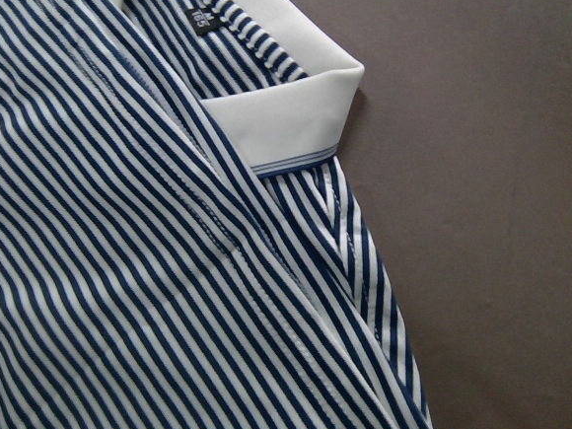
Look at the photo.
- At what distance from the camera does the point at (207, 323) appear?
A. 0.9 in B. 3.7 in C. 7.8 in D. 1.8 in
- C
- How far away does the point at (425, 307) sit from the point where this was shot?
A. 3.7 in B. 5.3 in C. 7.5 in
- C
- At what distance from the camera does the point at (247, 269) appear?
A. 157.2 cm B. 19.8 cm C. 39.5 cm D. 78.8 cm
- B
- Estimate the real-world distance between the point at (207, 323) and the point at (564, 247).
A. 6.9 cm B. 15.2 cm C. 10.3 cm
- B
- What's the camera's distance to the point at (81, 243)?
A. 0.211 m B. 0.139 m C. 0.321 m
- A
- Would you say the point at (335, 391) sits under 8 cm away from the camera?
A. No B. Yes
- A
